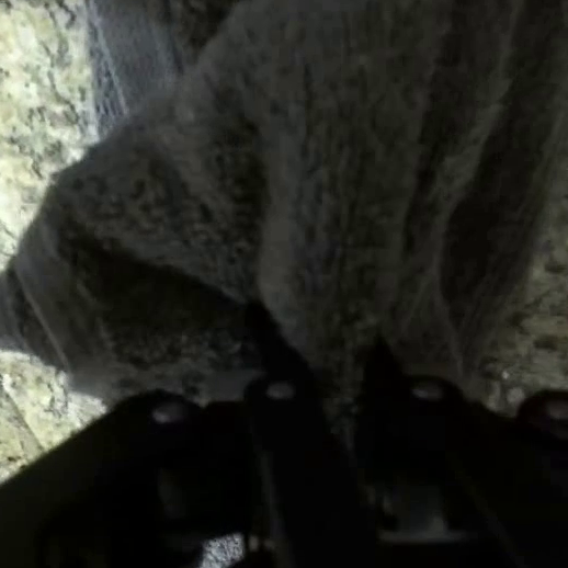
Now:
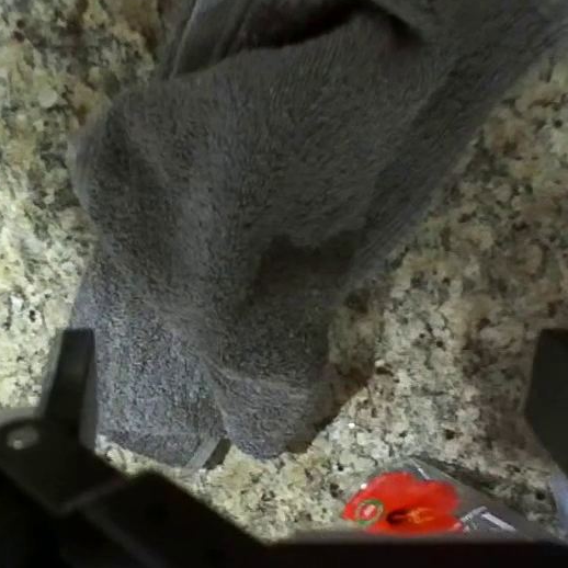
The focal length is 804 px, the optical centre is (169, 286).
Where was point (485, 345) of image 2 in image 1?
out of view
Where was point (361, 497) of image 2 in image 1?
out of view
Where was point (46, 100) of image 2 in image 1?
hidden
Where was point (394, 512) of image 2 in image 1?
out of view
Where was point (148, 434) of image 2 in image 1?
out of view
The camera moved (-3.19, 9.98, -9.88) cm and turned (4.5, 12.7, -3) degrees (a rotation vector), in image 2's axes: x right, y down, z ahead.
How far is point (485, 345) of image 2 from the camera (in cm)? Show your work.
In image 1: out of view, so can't triangulate
Estimated depth ≈ 41.1 cm
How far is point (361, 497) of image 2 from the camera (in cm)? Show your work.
In image 1: out of view, so can't triangulate
Estimated depth ≈ 40.7 cm
